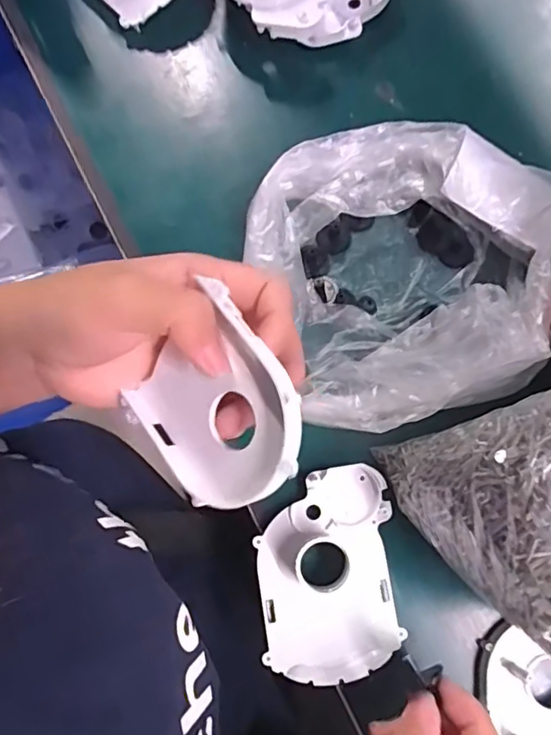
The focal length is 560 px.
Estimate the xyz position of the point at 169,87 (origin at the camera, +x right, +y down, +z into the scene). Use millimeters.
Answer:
(-64, -169, 362)

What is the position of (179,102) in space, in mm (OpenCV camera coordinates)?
(-57, -159, 357)

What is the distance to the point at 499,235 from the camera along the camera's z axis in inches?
12.11

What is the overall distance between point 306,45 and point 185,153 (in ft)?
0.321

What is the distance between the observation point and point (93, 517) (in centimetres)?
23.3

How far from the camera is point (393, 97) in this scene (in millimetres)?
359

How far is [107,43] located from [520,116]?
10.32 inches

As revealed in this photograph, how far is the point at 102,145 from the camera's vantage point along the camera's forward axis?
354 mm

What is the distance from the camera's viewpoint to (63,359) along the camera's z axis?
0.230 m

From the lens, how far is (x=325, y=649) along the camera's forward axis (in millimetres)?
269

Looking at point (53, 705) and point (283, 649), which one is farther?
point (283, 649)

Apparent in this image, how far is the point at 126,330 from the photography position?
214 mm

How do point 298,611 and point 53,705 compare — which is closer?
point 53,705

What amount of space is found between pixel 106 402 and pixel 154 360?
30 mm

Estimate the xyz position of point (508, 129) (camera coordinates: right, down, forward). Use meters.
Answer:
(0.146, -0.148, 0.355)

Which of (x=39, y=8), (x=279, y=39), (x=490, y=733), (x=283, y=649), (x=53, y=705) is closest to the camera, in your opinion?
(x=53, y=705)

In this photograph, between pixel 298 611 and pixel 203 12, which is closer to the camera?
pixel 298 611

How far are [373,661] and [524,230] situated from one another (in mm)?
241

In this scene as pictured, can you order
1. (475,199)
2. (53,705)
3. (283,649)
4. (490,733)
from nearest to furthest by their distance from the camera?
(53,705) < (490,733) < (283,649) < (475,199)

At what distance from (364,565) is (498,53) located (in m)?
0.326

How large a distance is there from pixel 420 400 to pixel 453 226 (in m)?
0.117

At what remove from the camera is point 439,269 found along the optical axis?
1.063ft

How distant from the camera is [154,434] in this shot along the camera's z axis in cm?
24.3
